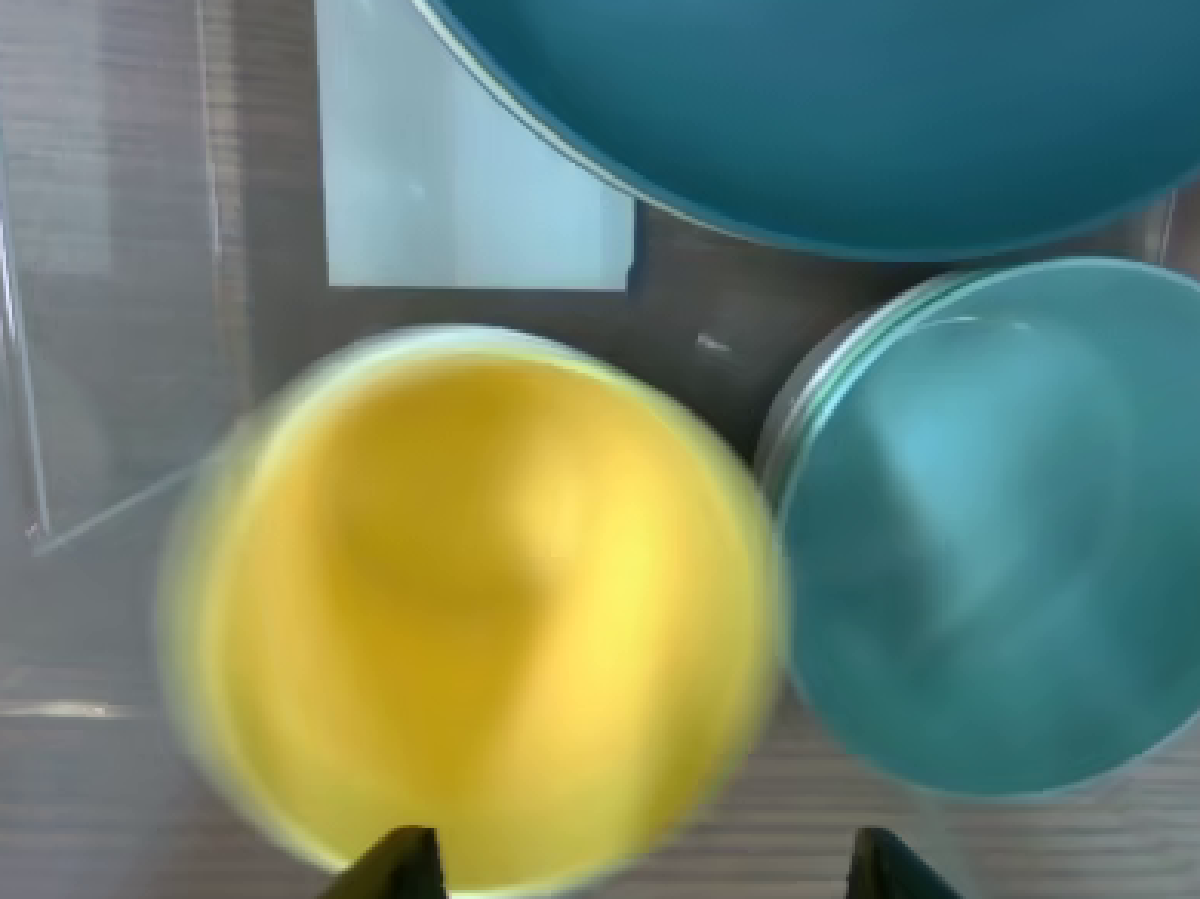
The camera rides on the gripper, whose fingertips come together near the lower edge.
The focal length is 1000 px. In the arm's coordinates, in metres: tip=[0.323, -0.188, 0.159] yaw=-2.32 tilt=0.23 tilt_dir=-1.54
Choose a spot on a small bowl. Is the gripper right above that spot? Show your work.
Small bowl: pixel (407, 706)
Where the gripper would land: (579, 628)
Error right in the image ≈ -0.026 m
Error up in the image ≈ -0.012 m
Image right, in the arm's axes = (cos(yaw), sin(yaw)) = (cos(-2.32), sin(-2.32)) = (-0.681, -0.732)
Image up, in the arm's axes = (-sin(yaw), cos(yaw)) = (0.732, -0.681)
Move = error right × image right + error up × image up = -0.026 × (-0.681, -0.732) + (-0.012) × (0.732, -0.681) = (0.009, 0.027) m
Goal = tip + move = (0.323, -0.188) + (0.009, 0.027) = (0.332, -0.161) m
Length of the move = √(0.009² + 0.027²) = 0.028 m
Lined up (within 0.02 m)? 0.028 ≥ 0.02, so no
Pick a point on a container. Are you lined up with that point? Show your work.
Container: pixel (4, 149)
Where the gripper would land: (579, 628)
Error right in the image ≈ -0.115 m
Error up in the image ≈ 0.074 m
Image right, in the arm's axes = (cos(yaw), sin(yaw)) = (cos(-2.32), sin(-2.32)) = (-0.681, -0.732)
Image up, in the arm's axes = (-sin(yaw), cos(yaw)) = (0.732, -0.681)
Move = error right × image right + error up × image up = -0.115 × (-0.681, -0.732) + 0.074 × (0.732, -0.681) = (0.132, 0.034) m
Goal = tip + move = (0.323, -0.188) + (0.132, 0.034) = (0.455, -0.154) m
Length of the move = √(0.132² + 0.034²) = 0.136 m
Lined up (within 0.02 m)? 0.136 ≥ 0.02, so no
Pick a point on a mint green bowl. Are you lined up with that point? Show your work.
Mint green bowl: pixel (1041, 463)
Where the gripper would land: (579, 628)
Error right in the image ≈ 0.131 m
Error up in the image ≈ 0.000 m
Image right, in the arm's axes = (cos(yaw), sin(yaw)) = (cos(-2.32), sin(-2.32)) = (-0.681, -0.732)
Image up, in the arm's axes = (-sin(yaw), cos(yaw)) = (0.732, -0.681)
Move = error right × image right + error up × image up = 0.131 × (-0.681, -0.732) + 0.000 × (0.732, -0.681) = (-0.089, -0.096) m
Goal = tip + move = (0.323, -0.188) + (-0.089, -0.096) = (0.234, -0.284) m
Length of the move = √((-0.089)² + (-0.096)²) = 0.131 m
Lined up (within 0.02 m)? 0.131 ≥ 0.02, so no
